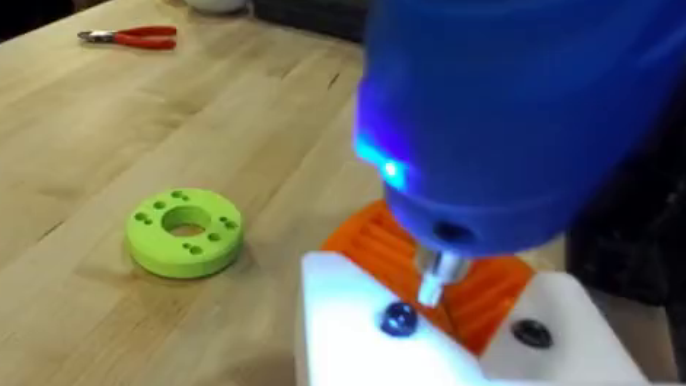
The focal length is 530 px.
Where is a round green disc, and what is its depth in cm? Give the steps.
Location: (185, 222)
Edges: (125, 233), (241, 233)
Span in the image = 241 - 125 = 116 px
Physical span: about 8.4 cm
Depth = focal length * physical span / span in the image = 530 * 8.4 / 116 = 38.4 cm
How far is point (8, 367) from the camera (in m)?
0.313
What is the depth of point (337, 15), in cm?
77.5
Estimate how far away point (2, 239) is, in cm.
39.8
